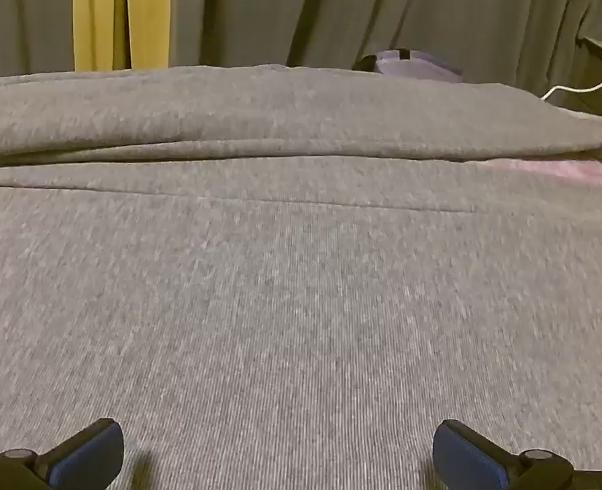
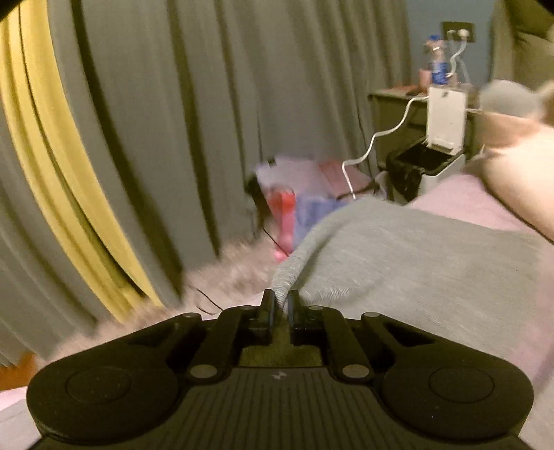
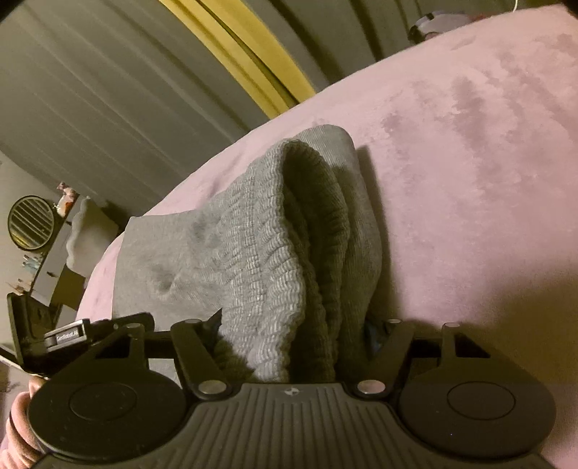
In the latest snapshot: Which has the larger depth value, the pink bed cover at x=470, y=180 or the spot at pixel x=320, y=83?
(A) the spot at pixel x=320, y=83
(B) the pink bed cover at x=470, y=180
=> A
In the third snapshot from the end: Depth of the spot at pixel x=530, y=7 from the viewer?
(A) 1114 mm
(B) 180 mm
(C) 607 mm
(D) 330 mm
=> A
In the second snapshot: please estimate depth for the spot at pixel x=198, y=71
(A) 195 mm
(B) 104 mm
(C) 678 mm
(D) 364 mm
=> C
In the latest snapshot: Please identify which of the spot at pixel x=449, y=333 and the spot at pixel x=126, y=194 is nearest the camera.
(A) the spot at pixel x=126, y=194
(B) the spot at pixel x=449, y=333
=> B
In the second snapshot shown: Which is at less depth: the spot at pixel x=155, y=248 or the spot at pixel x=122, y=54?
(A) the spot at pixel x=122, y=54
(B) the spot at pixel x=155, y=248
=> A
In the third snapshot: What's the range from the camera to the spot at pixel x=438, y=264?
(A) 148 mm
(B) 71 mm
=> A
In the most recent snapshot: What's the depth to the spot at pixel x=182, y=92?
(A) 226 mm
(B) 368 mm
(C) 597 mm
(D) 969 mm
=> D
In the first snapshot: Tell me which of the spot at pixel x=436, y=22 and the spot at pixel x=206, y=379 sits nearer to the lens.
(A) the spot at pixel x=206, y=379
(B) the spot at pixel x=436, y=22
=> A
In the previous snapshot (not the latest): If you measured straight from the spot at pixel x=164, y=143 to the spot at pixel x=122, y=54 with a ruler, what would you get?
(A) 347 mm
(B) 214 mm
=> A
